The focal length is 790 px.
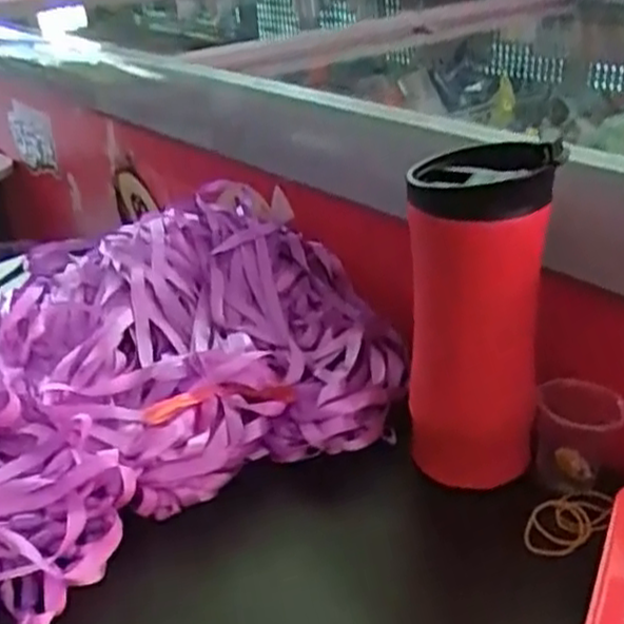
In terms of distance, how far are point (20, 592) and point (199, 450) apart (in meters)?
0.121

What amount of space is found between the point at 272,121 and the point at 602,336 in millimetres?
434

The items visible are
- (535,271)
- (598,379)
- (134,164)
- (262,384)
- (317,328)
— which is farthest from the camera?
(134,164)

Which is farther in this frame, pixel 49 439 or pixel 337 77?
pixel 337 77

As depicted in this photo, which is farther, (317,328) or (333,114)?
(333,114)

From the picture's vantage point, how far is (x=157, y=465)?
0.460 meters

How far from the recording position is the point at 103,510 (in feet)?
1.450

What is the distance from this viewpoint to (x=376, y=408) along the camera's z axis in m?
0.501

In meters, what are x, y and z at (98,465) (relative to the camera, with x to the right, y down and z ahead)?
(-0.117, 0.084, 0.432)

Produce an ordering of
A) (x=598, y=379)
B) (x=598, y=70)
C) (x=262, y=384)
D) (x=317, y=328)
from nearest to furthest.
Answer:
1. (x=598, y=379)
2. (x=262, y=384)
3. (x=317, y=328)
4. (x=598, y=70)

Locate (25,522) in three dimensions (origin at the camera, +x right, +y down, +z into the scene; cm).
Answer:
(-15.9, 11.7, 44.0)

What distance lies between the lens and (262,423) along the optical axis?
490 mm

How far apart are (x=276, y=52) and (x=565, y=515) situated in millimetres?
743

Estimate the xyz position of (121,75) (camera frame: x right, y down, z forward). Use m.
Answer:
(-0.250, -0.311, 1.042)

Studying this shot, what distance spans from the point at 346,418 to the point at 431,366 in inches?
2.87

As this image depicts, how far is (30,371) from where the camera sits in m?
0.554

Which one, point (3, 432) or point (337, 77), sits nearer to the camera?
point (3, 432)

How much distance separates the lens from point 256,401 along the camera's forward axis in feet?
1.622

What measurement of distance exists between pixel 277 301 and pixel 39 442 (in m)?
0.202

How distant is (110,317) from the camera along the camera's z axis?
0.563 meters

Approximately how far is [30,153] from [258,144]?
638 mm

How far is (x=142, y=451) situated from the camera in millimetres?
459

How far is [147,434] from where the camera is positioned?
0.472m
